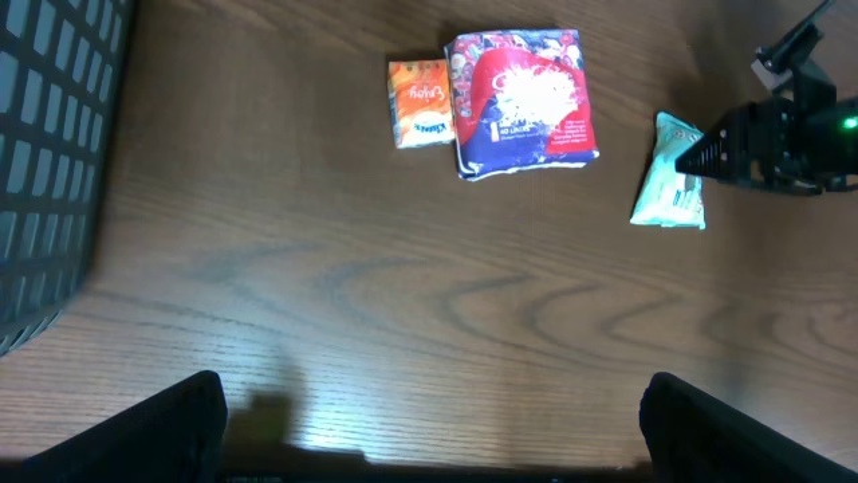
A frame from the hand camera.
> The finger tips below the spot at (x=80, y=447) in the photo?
No
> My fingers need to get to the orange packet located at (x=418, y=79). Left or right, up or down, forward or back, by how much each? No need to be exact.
Left: 1 centimeter, then up: 3 centimeters, then forward: 34 centimeters
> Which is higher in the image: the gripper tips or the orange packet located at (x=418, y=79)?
The orange packet located at (x=418, y=79)
